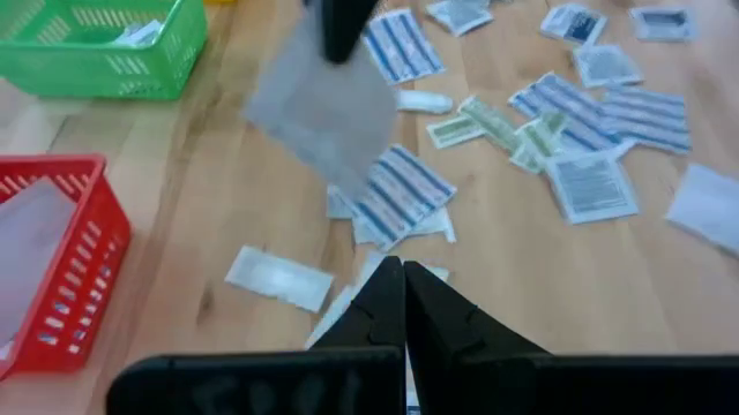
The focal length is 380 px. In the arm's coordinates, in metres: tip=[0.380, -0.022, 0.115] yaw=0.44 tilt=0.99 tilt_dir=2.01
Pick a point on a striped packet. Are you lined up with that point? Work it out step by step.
Striped packet: pixel (644, 119)
Going straight down, the gripper lands at: (394, 367)
Offset right in the image ≈ 0.194 m
Offset up in the image ≈ 0.171 m
Image right, in the arm's axes = (cos(yaw), sin(yaw)) = (cos(0.44), sin(0.44)) = (0.905, 0.426)
Image up, in the arm's axes = (-sin(yaw), cos(yaw)) = (-0.426, 0.905)
Move = offset right × image right + offset up × image up = 0.194 × (0.905, 0.426) + 0.171 × (-0.426, 0.905) = (0.103, 0.237) m
Target = tip + move = (0.380, -0.022) + (0.103, 0.237) = (0.483, 0.215) m
Distance to move = √(0.103² + 0.237²) = 0.258 m
Lined up (within 0.02 m)? 0.258 ≥ 0.02, so no
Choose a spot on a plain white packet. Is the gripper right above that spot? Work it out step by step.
Plain white packet: pixel (321, 103)
Going straight down, the gripper lands at: (394, 367)
Offset right in the image ≈ -0.030 m
Offset up in the image ≈ 0.075 m
Image right, in the arm's axes = (cos(yaw), sin(yaw)) = (cos(0.44), sin(0.44)) = (0.905, 0.426)
Image up, in the arm's axes = (-sin(yaw), cos(yaw)) = (-0.426, 0.905)
Move = offset right × image right + offset up × image up = -0.030 × (0.905, 0.426) + 0.075 × (-0.426, 0.905) = (-0.059, 0.055) m
Target = tip + move = (0.380, -0.022) + (-0.059, 0.055) = (0.321, 0.033) m
Distance to move = √((-0.059)² + 0.055²) = 0.081 m
Lined up (within 0.02 m)? 0.081 ≥ 0.02, so no
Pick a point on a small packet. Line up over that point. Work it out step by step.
Small packet: pixel (606, 67)
Going straight down, the gripper lands at: (394, 367)
Offset right in the image ≈ 0.186 m
Offset up in the image ≈ 0.232 m
Image right, in the arm's axes = (cos(yaw), sin(yaw)) = (cos(0.44), sin(0.44)) = (0.905, 0.426)
Image up, in the arm's axes = (-sin(yaw), cos(yaw)) = (-0.426, 0.905)
Move = offset right × image right + offset up × image up = 0.186 × (0.905, 0.426) + 0.232 × (-0.426, 0.905) = (0.069, 0.289) m
Target = tip + move = (0.380, -0.022) + (0.069, 0.289) = (0.449, 0.267) m
Distance to move = √(0.069² + 0.289²) = 0.297 m
Lined up to begin with (within 0.02 m)? 0.297 ≥ 0.02, so no
